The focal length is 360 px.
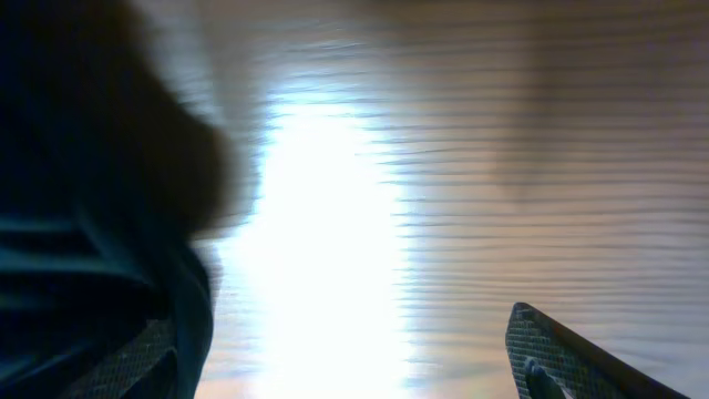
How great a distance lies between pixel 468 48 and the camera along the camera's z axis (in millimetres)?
88

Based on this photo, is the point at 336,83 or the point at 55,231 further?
the point at 55,231

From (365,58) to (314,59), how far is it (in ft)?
0.042

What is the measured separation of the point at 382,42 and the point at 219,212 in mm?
72

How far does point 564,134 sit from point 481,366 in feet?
0.390

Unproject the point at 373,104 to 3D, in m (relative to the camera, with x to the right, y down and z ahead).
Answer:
(0.006, -0.025, 0.096)

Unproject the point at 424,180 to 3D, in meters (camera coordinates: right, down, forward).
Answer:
(0.022, -0.005, 0.110)

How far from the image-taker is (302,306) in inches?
5.64

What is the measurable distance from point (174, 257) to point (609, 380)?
12.4cm

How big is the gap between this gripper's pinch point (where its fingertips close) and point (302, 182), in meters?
0.045

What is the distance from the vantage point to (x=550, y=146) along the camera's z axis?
10.4 cm

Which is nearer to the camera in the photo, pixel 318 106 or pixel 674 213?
pixel 318 106

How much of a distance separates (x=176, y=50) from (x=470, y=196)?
0.092 meters

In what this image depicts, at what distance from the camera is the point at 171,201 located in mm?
114

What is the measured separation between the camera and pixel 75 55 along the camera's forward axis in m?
0.088

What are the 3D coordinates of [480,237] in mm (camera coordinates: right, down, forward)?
(44, 14, 123)

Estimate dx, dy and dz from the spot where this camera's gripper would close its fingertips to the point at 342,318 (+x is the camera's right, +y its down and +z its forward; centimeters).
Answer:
(-0.3, 1.5, 5.3)

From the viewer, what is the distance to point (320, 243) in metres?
0.124

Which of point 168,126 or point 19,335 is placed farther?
point 19,335

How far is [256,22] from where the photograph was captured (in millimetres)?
84

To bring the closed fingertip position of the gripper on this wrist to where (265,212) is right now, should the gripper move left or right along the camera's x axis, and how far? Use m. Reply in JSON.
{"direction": "left", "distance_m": 0.028}

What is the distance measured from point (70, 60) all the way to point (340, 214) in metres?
0.083

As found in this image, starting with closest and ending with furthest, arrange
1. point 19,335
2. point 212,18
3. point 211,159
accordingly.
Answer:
point 212,18 < point 211,159 < point 19,335

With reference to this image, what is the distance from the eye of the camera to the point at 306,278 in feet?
0.440

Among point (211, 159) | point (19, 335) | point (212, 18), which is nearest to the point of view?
point (212, 18)

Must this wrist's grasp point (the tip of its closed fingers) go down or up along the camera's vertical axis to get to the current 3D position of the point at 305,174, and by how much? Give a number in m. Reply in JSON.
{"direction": "up", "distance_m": 0.042}

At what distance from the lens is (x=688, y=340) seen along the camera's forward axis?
15.8cm
